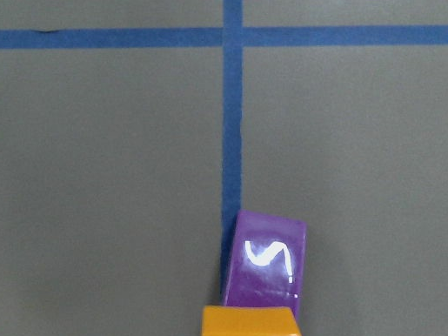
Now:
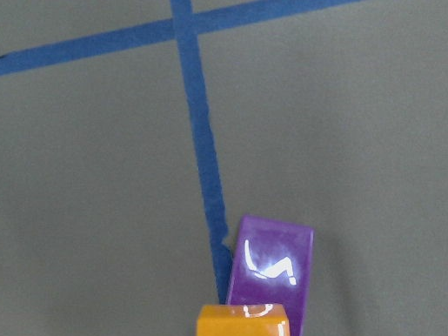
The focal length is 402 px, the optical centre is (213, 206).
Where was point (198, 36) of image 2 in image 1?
[244, 48]
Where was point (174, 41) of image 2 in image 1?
[220, 48]
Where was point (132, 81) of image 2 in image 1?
[175, 77]
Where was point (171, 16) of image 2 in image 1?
[222, 25]
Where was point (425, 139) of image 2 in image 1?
[434, 179]
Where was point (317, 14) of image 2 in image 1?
[354, 49]
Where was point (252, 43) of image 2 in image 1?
[292, 64]
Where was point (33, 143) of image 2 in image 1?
[68, 117]
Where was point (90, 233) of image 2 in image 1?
[108, 213]
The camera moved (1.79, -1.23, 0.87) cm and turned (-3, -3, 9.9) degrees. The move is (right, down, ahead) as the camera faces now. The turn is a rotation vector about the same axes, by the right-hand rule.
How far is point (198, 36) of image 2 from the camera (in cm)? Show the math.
Same point in image 1: (244, 48)
Lens distortion: small
Without the rotation = (244, 48) rotated by (3, 3, -9.9) degrees = (236, 18)
Shift in x = 236 - 198 = 38 px
Pixels from centre = 236 - 213 = 23 px
Depth = (focal length * move right - pixels from centre * move ahead) / shift = (402 * 1.79 - 23 * 0.87) / 38 = (719.58 - 20.01) / 38 = 699.57 / 38 = 18.4 cm
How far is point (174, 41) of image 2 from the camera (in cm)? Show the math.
Same point in image 1: (220, 48)
Lens distortion: small
Without the rotation = (220, 48) rotated by (3, 3, -9.9) degrees = (212, 23)
Shift in x = 212 - 174 = 38 px
Pixels from centre = 212 - 213 = -1 px
Depth = (focal length * move right - pixels from centre * move ahead) / shift = (402 * 1.79 - (-1) * 0.87) / 38 = (719.58 - (-0.87)) / 38 = 720.45 / 38 = 19.0 cm
